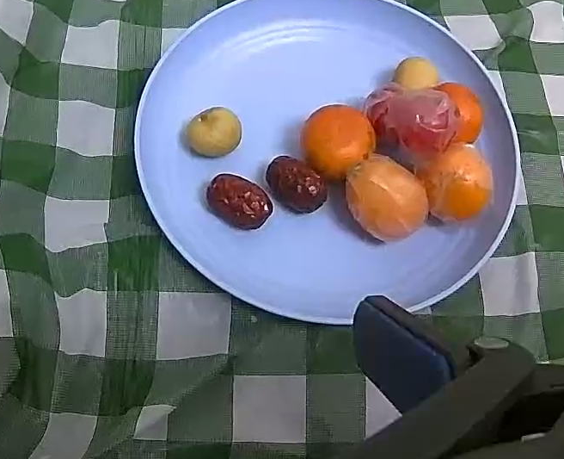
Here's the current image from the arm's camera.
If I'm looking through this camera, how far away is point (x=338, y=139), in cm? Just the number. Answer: 30.9
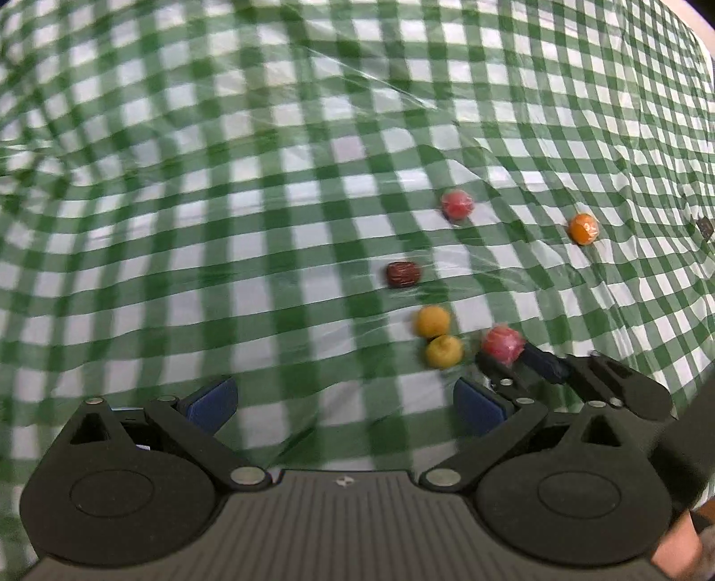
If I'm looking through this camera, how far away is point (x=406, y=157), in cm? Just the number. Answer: 35.8
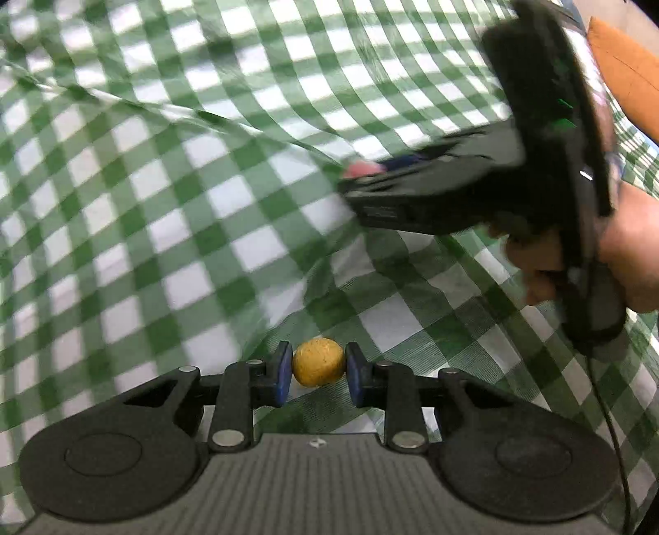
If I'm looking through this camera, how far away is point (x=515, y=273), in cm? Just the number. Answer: 20.3
